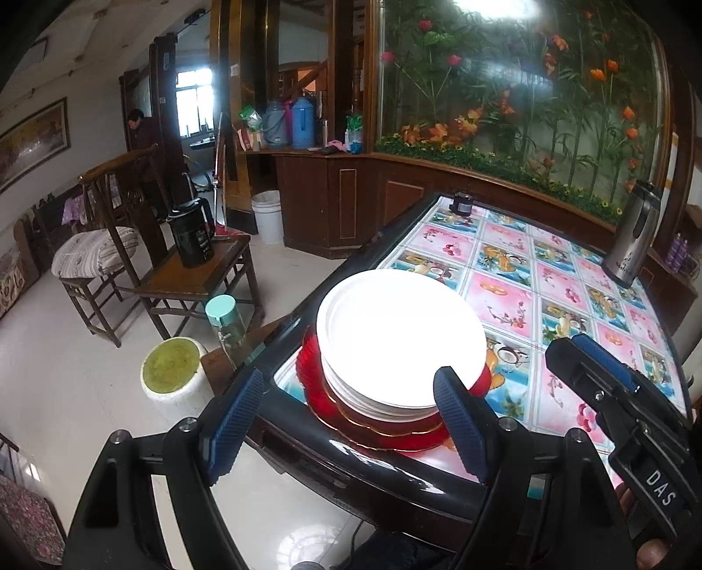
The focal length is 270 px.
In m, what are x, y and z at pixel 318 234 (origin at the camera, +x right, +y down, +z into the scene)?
(-0.199, -0.420, 1.787)

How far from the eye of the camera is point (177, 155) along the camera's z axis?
266.8cm

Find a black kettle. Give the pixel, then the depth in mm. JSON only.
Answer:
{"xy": [192, 233], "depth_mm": 888}

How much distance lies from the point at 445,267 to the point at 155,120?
380.4cm

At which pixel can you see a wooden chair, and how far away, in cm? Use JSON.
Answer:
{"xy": [193, 281], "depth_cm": 87.3}

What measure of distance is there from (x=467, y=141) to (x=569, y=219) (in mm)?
699

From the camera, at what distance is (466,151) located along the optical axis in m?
1.237

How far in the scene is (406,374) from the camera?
0.693 feet

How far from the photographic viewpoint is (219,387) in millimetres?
567

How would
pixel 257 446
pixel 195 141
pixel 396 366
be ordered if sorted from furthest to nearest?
pixel 195 141
pixel 257 446
pixel 396 366

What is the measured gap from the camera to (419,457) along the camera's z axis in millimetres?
224

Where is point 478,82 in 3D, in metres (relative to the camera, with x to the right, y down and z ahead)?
(0.680, -1.116, 0.944)

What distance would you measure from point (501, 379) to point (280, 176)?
1.770m

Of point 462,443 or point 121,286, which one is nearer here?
point 462,443

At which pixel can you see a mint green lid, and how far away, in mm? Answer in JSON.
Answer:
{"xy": [221, 307], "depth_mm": 479}

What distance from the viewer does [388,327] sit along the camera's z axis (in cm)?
25.0

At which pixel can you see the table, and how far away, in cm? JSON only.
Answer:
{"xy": [571, 281], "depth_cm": 46.3}

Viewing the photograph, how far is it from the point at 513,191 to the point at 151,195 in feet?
12.963

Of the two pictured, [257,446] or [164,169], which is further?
[164,169]

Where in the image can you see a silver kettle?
(632, 237)

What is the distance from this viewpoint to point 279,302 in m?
1.516

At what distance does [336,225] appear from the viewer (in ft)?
5.654
